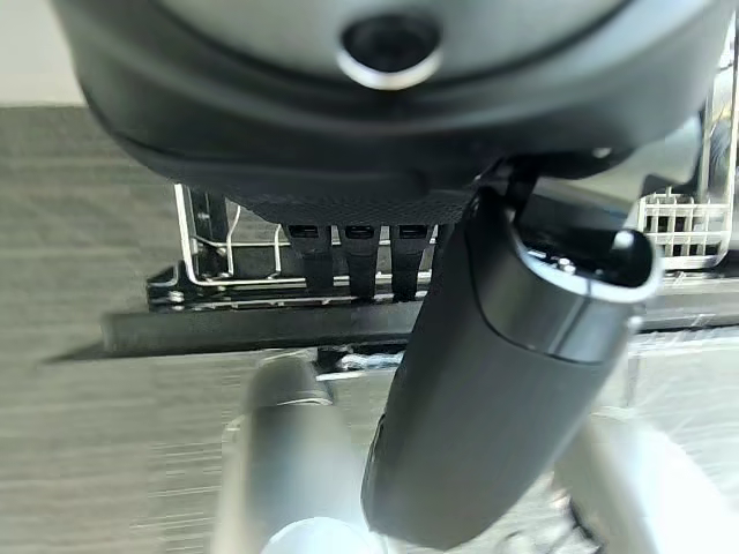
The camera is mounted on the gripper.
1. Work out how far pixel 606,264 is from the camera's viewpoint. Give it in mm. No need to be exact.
52 mm
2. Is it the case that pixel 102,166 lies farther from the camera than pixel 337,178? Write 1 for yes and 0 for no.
1
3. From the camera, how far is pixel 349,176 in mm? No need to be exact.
59 mm
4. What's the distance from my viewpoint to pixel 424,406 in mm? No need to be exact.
61 mm
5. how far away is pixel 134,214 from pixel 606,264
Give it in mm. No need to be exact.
766 mm
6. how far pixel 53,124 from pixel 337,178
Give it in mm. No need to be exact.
809 mm
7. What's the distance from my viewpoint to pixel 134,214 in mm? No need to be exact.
628 mm
